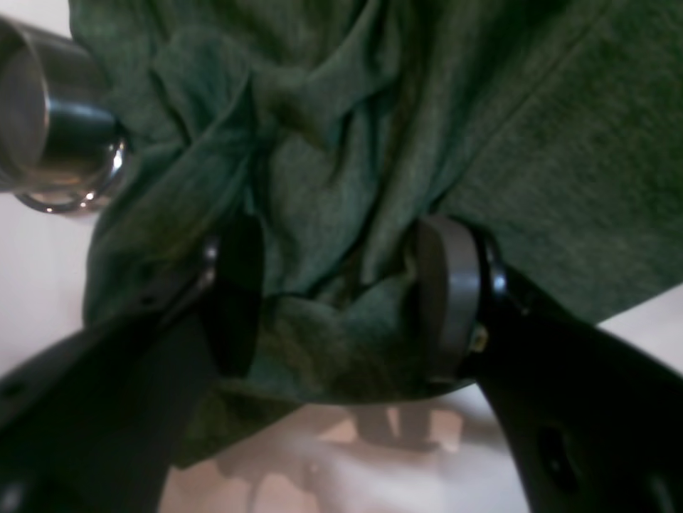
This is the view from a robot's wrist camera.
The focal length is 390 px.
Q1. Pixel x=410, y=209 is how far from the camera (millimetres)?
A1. 109 millimetres

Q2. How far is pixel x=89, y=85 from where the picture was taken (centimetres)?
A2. 13.1 centimetres

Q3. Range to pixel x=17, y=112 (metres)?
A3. 0.136 metres

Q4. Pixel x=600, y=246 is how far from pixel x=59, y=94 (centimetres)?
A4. 16.8 centimetres

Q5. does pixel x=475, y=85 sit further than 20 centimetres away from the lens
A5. No

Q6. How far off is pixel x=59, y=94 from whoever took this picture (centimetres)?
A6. 12.3 centimetres

